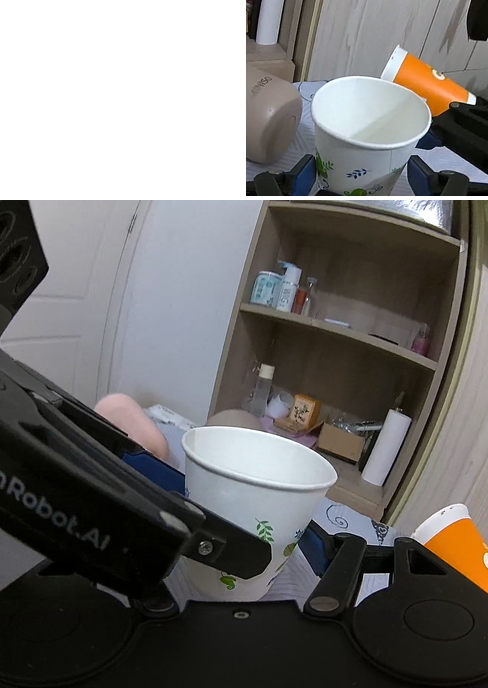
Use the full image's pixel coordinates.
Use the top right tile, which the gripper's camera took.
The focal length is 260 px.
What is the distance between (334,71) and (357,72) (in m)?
0.077

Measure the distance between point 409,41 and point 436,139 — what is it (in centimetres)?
63.2

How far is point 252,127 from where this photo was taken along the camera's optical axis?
0.181 m

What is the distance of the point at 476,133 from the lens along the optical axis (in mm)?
170

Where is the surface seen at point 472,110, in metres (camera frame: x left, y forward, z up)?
(-0.080, 0.183, -0.009)

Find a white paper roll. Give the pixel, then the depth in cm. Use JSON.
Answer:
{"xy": [272, 10], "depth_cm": 59.5}

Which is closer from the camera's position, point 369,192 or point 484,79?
point 369,192

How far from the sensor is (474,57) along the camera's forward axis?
1.115 meters

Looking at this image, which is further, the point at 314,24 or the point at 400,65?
the point at 314,24

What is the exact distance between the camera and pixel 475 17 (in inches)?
29.17

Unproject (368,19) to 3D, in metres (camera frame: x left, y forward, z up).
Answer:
(-0.005, 0.634, 0.199)

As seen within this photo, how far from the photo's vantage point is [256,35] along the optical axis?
639mm

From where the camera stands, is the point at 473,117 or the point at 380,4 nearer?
the point at 473,117

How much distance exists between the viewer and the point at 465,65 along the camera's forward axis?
109.7 cm

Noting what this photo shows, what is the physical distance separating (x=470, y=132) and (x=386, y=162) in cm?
7.2

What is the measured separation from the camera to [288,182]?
0.104 meters

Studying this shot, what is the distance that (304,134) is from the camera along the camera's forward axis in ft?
0.869

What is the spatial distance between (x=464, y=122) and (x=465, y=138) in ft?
0.074
